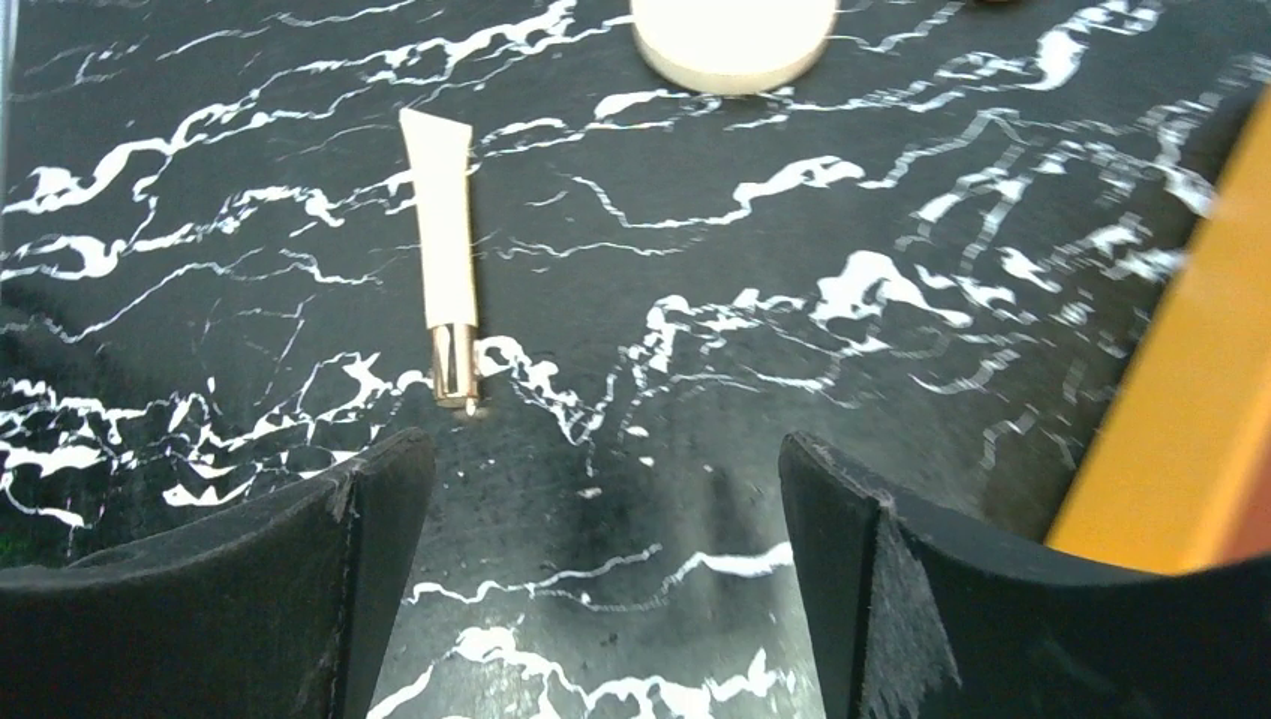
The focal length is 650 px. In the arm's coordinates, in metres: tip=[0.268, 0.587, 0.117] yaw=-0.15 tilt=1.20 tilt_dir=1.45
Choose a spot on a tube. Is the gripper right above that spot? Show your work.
Tube: at (447, 240)
Spot straight below the gripper: (632, 496)
Offset right in the image ~ -0.071 m
Offset up in the image ~ 0.099 m
Image right, in the arm's axes = (cos(yaw), sin(yaw)) = (cos(-0.15), sin(-0.15)) = (0.989, -0.149)
Image up, in the arm's axes = (-sin(yaw), cos(yaw)) = (0.149, 0.989)
Move = offset right * image right + offset up * image up = -0.071 * (0.989, -0.149) + 0.099 * (0.149, 0.989) = (-0.055, 0.108) m
New position = tip + move = (0.268, 0.587) + (-0.055, 0.108) = (0.213, 0.695) m
Length of the move = sqrt((-0.055)**2 + 0.108**2) = 0.121 m
Lined up (within 0.02 m)? 0.121 >= 0.02, so no
